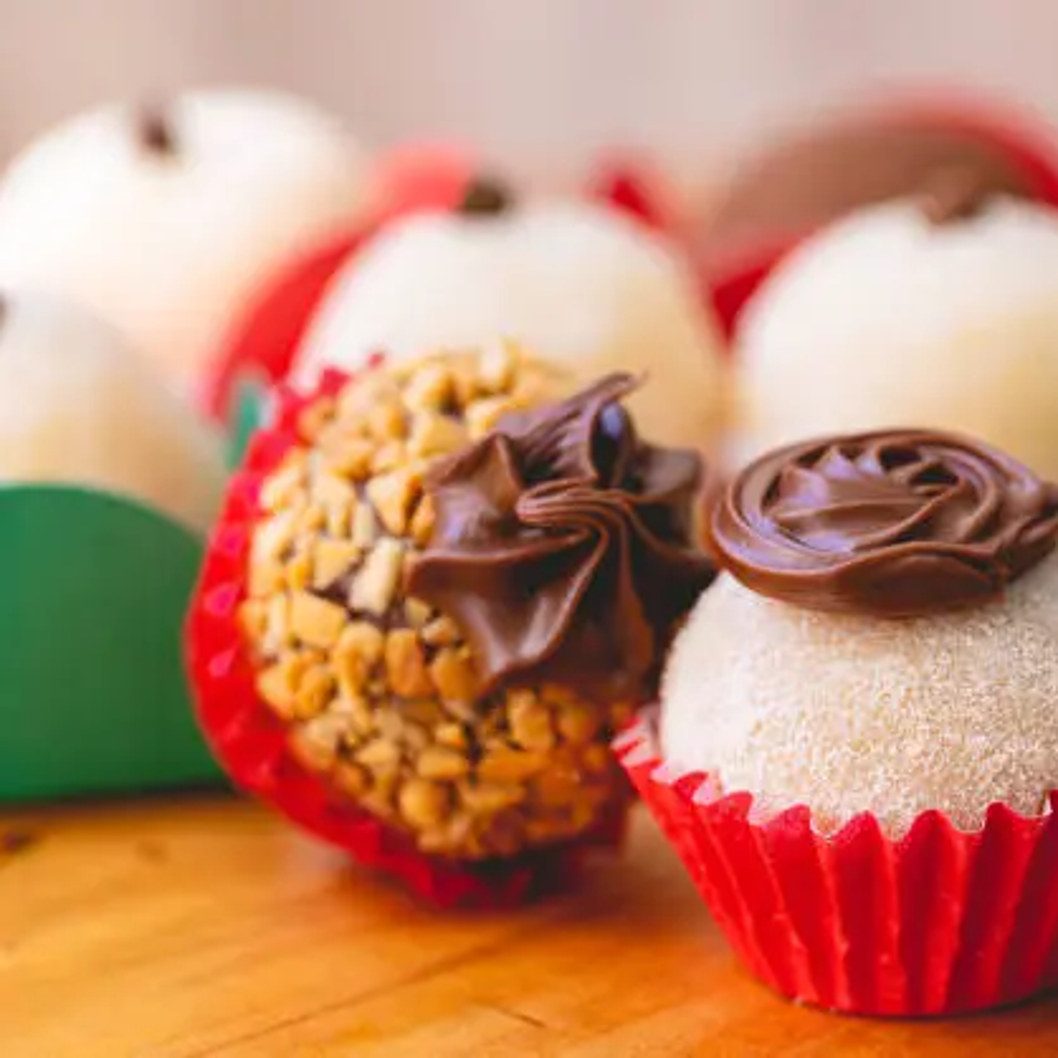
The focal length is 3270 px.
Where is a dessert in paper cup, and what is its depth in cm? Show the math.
Position in the image: (907, 730)
Opposite edges: (882, 431), (932, 1013)
Span in the image = sqrt((932 - 882)^2 + (1013 - 431)^2) = 584 px
Actual span ≈ 3.7 cm
Distance from the camera = focal length * actual span / span in the image = 3270 * 3.7 / 584 = 20.7 cm
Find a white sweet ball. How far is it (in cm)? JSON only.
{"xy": [920, 697], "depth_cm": 20.4}
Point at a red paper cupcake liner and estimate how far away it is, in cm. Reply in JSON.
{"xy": [904, 892], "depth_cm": 20.6}
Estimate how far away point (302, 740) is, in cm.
22.6
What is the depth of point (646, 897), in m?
0.23
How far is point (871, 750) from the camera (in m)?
0.20
